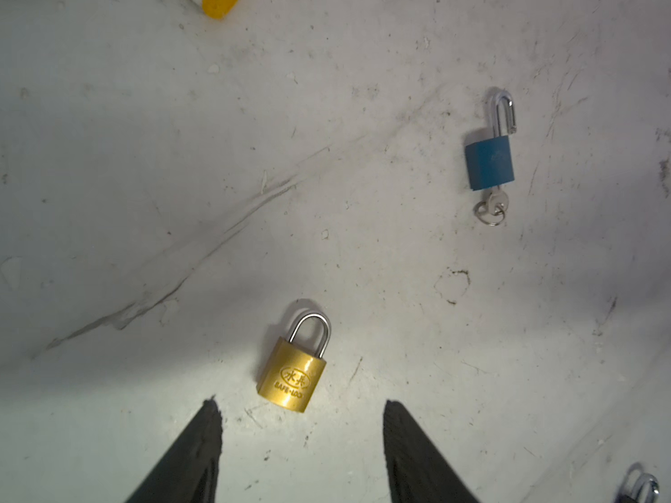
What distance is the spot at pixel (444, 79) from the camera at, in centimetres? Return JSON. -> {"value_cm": 17.3}
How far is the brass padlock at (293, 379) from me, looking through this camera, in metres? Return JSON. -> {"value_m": 0.136}
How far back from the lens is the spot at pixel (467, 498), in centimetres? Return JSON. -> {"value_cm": 6.4}
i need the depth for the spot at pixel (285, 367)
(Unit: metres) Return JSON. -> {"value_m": 0.135}
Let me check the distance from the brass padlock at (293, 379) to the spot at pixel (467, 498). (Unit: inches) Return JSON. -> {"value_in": 3.4}
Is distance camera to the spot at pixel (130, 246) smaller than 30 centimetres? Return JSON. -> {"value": true}
